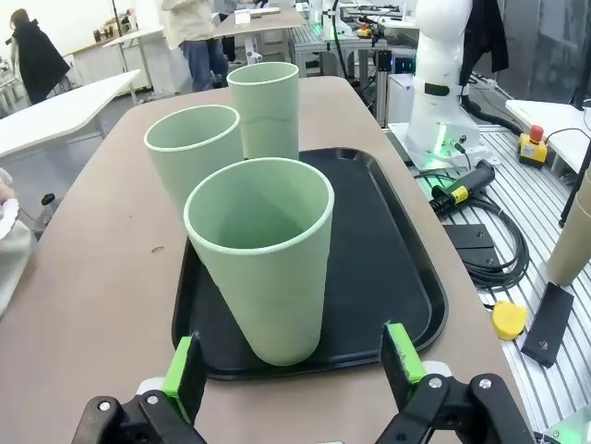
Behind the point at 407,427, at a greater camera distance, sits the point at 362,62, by 89.8 inches.
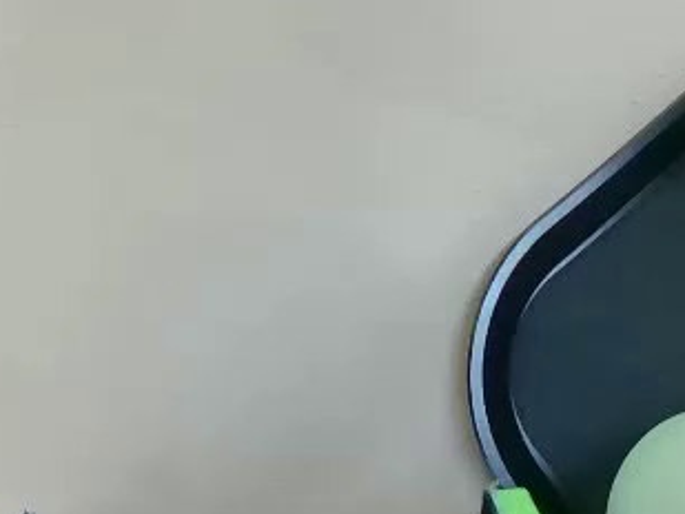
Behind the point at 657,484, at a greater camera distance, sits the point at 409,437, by 1.8 inches.
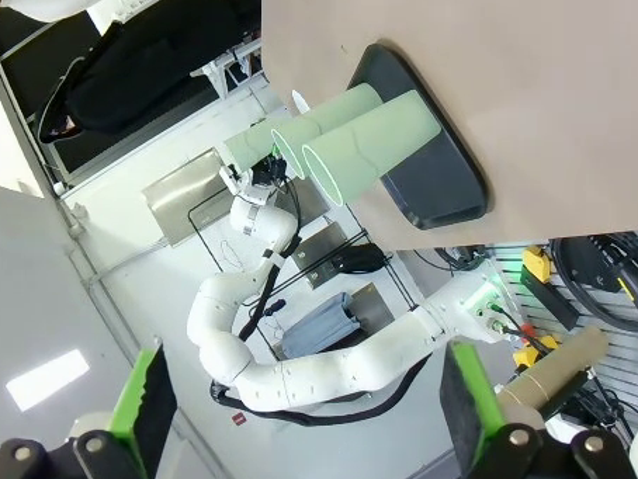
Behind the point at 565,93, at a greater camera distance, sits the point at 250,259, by 161.4 inches.
